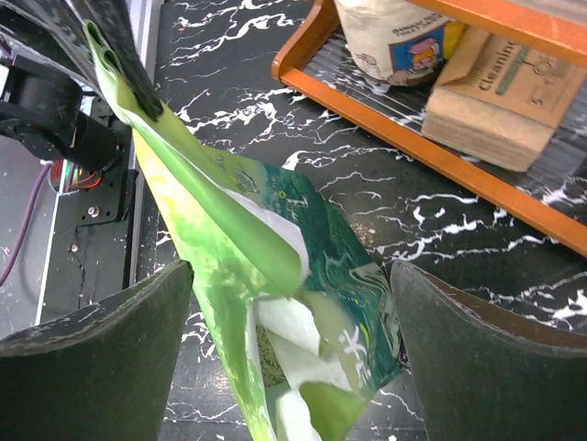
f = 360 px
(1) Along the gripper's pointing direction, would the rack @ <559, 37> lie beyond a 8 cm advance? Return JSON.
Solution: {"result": true}
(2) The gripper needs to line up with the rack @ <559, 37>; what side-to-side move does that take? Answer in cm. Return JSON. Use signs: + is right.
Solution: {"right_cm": 15.3}
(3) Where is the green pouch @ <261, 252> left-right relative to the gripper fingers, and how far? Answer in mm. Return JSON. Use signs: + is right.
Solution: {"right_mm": -12}
